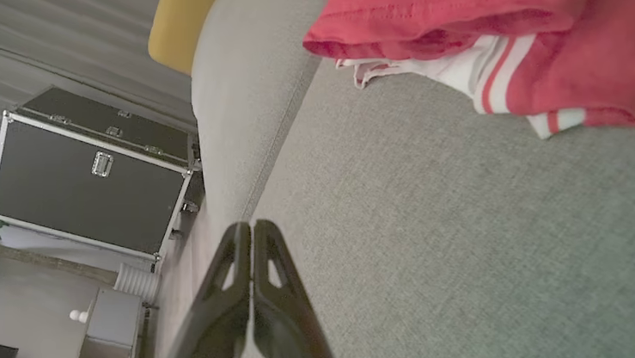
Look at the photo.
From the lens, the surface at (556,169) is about 0.5 feet away.
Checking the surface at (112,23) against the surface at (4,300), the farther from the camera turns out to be the surface at (112,23).
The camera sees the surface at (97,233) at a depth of 8.7 feet.
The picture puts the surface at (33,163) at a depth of 7.8 feet.
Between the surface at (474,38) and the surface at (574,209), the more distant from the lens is the surface at (474,38).
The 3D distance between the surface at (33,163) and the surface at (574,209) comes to 9.4 feet.
